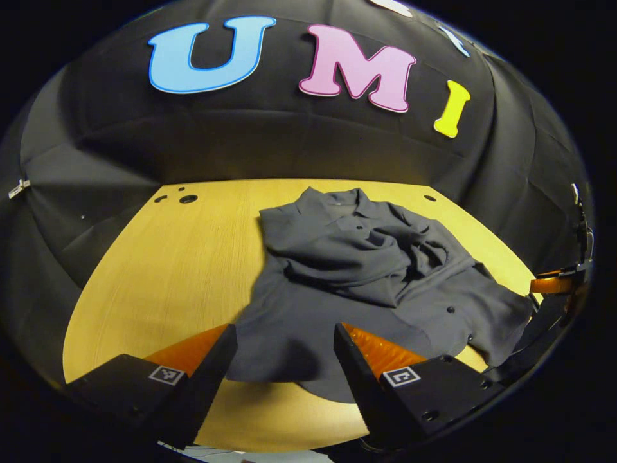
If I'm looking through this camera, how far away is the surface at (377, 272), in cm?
27.2 cm
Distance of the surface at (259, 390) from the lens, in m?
0.153 m
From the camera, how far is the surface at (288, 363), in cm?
18.5 cm
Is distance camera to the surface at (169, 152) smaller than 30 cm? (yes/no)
No
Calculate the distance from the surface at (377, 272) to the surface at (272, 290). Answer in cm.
15.2 cm
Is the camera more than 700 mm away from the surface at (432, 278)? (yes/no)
No
